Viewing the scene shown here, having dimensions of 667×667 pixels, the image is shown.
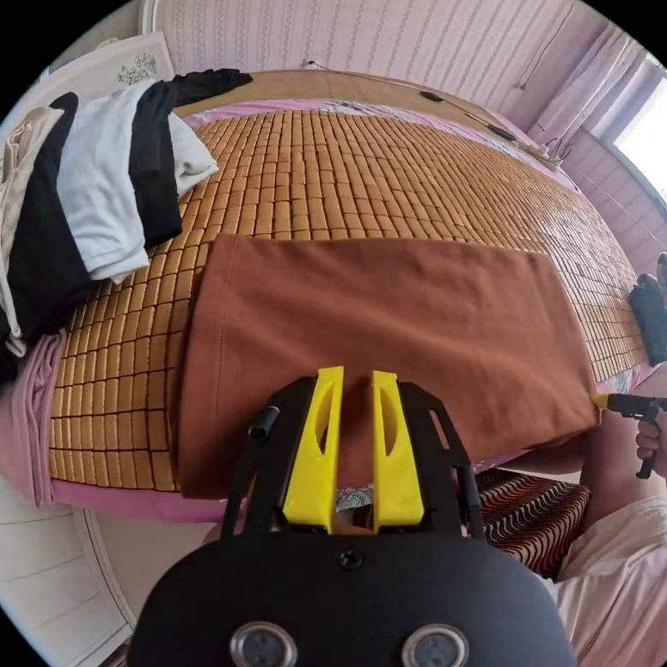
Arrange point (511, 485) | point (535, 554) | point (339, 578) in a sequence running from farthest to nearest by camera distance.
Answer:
point (511, 485), point (535, 554), point (339, 578)

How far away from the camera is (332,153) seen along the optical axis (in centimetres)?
40.2

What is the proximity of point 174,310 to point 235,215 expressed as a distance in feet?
0.518

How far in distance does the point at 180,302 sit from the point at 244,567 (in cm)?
27.3

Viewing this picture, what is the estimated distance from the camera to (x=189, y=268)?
26.3 centimetres

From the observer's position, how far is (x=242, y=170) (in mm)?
358

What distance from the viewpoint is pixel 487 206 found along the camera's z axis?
0.406 metres

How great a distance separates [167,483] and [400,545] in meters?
0.236

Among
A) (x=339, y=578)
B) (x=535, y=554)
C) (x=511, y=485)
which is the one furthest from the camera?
(x=511, y=485)

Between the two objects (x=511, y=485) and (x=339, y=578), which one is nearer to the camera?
(x=339, y=578)

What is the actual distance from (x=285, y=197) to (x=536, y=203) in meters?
0.664

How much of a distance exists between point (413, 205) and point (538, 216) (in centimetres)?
39.9

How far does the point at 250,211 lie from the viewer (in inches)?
12.35

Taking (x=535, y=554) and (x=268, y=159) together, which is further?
(x=268, y=159)

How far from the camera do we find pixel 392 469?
6.6cm

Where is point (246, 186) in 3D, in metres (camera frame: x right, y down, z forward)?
(-0.142, -0.238, 0.342)

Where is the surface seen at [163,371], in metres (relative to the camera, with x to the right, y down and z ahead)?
(-0.176, 0.033, 0.214)

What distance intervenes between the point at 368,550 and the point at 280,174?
0.458 meters

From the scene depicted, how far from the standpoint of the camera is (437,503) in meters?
0.053

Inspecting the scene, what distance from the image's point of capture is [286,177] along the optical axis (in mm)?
353

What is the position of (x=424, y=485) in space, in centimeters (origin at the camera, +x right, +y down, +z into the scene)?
(2.7, 4.5, 6.0)

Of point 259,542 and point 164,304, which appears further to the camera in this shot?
point 164,304

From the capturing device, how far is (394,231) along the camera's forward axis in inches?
12.35
